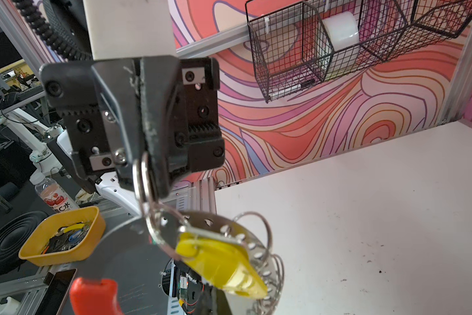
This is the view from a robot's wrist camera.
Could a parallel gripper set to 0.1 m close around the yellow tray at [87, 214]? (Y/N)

N.

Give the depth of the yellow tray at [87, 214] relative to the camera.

Approximately 74.1 cm.

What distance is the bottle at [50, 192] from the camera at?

Approximately 75.5 cm.

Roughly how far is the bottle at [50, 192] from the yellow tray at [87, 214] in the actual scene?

Approximately 15.1 cm.

